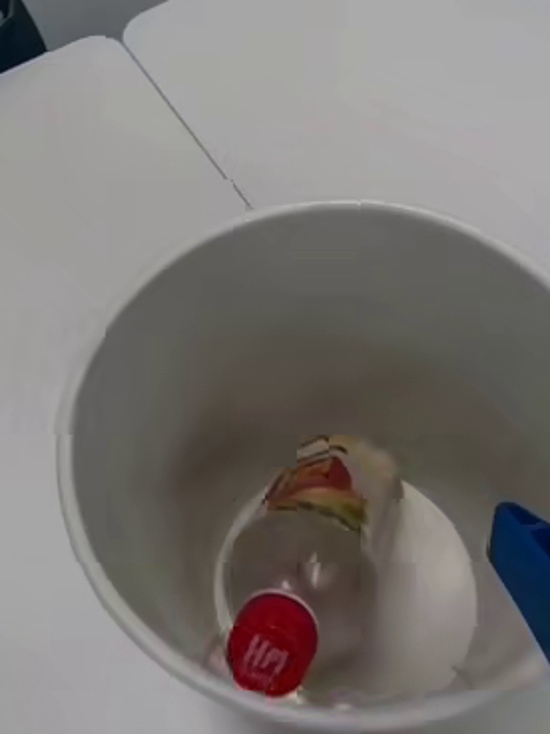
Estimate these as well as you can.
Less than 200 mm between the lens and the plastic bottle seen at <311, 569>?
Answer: no
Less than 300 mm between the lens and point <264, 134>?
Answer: no
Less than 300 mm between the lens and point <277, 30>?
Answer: no
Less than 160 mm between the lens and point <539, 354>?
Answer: no
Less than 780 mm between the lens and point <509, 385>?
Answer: yes
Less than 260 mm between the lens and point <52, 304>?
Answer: no
